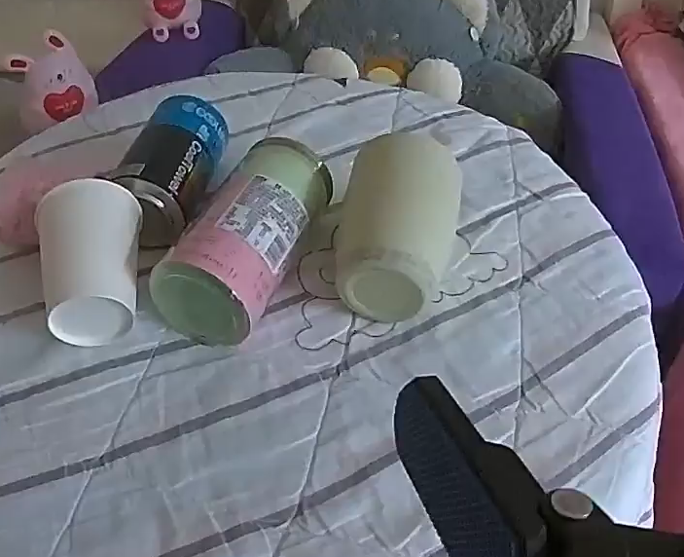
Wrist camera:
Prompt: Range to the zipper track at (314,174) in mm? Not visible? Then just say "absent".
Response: absent

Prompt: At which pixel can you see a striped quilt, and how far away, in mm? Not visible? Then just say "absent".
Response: (251,495), 292 millimeters

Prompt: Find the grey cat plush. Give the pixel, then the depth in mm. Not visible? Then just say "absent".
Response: (397,27), 955 millimeters

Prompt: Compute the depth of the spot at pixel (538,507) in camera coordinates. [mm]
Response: approx. 82 millimeters

